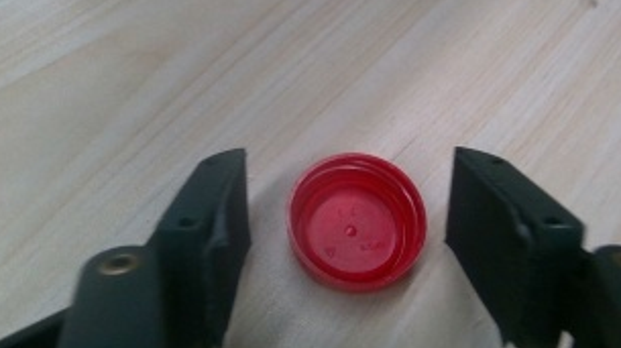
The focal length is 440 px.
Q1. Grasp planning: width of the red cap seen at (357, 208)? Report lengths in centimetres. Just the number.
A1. 3.3

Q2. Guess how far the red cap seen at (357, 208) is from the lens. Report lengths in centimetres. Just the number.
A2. 11.6

